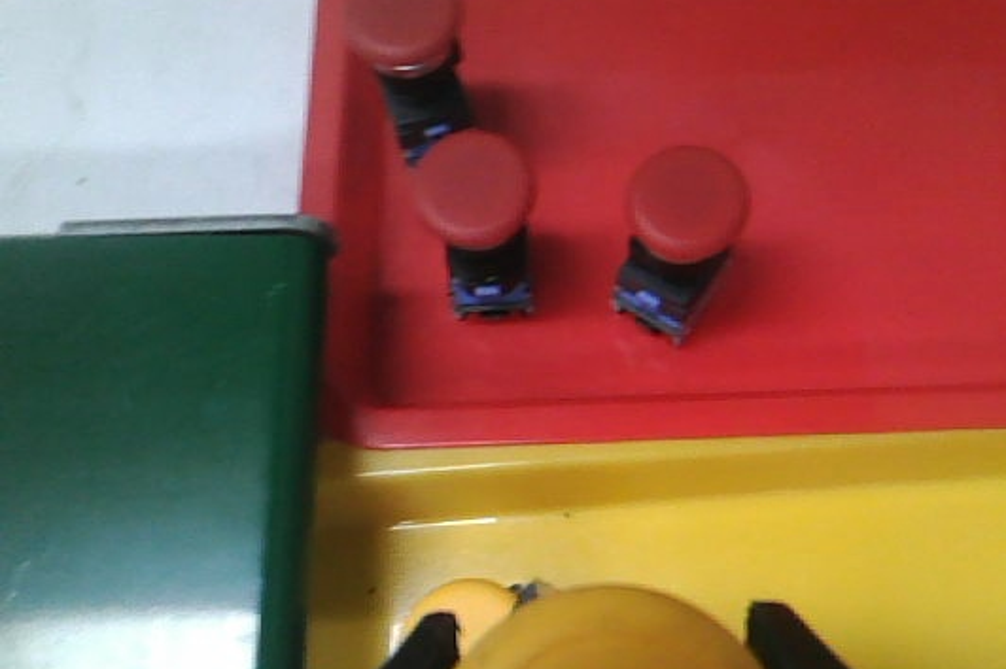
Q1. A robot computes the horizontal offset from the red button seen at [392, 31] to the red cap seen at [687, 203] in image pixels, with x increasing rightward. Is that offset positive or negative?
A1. positive

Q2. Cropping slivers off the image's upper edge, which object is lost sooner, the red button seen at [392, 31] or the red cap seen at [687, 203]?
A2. the red button

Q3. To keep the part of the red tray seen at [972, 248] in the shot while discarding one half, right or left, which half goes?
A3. left

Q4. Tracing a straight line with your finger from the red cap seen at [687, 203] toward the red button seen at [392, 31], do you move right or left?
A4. left

